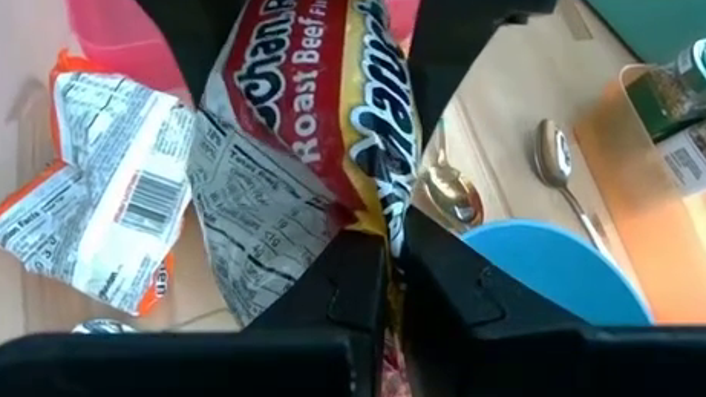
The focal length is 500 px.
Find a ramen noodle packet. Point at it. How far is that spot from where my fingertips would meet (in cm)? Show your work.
Where the fingertips would meet: pixel (397, 230), depth ≈ 10.9 cm
Ramen noodle packet: pixel (86, 224), depth ≈ 24.1 cm
Ahead = object depth − fingertip depth = 24.1 − 10.9 = 13.2 cm
Right of the fingertips ≈ -13.8 cm
Down from the fingertips ≈ 2.0 cm
Total distance = √(ahead² + right² + down²) = √(13.2² + (-13.8)² + 2.0²) = 19.2 cm
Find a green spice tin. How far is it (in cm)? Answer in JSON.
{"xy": [682, 89], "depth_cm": 33.2}
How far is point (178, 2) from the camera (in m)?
0.12
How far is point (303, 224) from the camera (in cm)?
10.3
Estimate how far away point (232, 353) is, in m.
0.04
